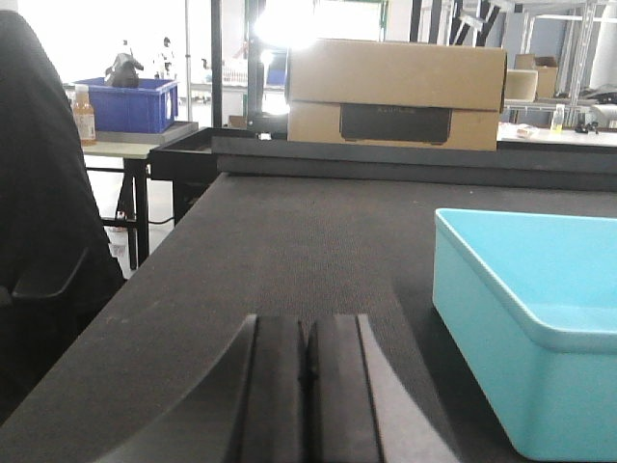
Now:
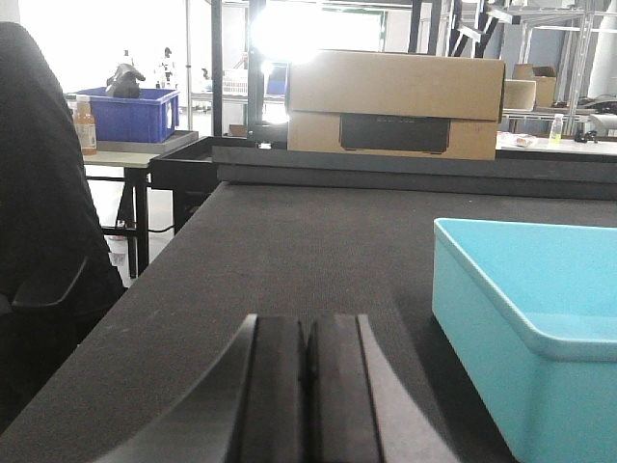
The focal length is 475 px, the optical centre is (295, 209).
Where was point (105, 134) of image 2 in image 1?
[104, 124]
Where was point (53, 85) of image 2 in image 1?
[52, 75]
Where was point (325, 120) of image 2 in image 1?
[325, 110]
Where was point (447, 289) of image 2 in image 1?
[448, 280]
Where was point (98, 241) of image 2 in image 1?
[98, 232]
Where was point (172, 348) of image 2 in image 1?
[172, 339]
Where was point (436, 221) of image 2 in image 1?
[437, 212]
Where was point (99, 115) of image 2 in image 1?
[98, 105]
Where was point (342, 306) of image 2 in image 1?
[342, 297]
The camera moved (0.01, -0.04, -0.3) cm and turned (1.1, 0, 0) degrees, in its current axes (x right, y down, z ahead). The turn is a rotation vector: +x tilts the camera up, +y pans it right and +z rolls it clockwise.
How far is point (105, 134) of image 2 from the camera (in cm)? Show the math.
In image 1: (104, 124)
Lens distortion: small
Corrected for the turn = (104, 124) rotated by (-1.1, 0, 0) degrees = (105, 133)
Shift in y = 133 - 134 = -1 px, too small to triangulate
Depth by eye ≈ 160.1 cm
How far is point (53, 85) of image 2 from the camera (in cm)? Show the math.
In image 1: (52, 75)
Lens distortion: small
Corrected for the turn = (52, 75) rotated by (-1.1, 0, 0) degrees = (53, 85)
Shift in x = 53 - 53 = 0 px, too small to triangulate
Depth by eye ≈ 99.4 cm
